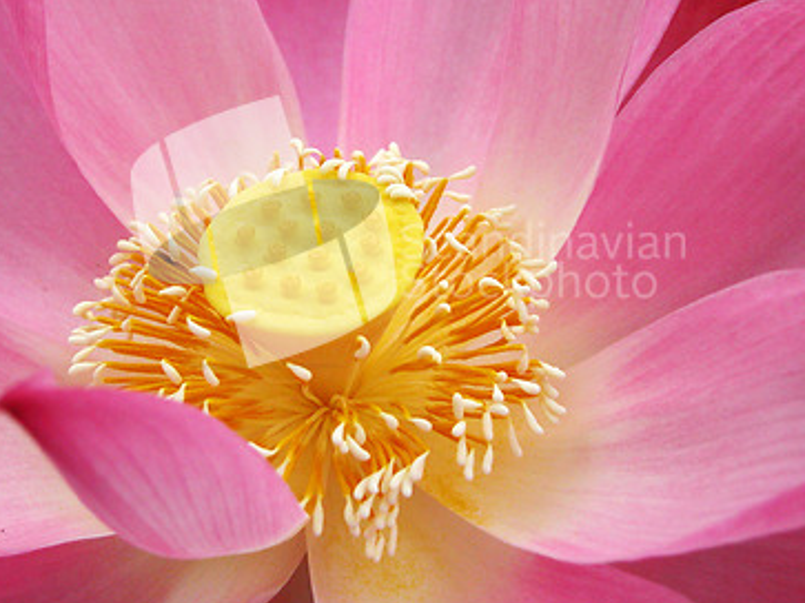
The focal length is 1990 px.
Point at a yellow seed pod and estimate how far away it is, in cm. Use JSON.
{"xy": [309, 260], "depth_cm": 28.3}
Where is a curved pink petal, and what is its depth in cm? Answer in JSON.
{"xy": [158, 471], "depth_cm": 22.4}
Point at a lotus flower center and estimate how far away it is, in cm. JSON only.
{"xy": [333, 329], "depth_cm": 27.7}
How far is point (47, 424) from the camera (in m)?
0.22
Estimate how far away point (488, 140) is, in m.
0.31
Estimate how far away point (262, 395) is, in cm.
28.4
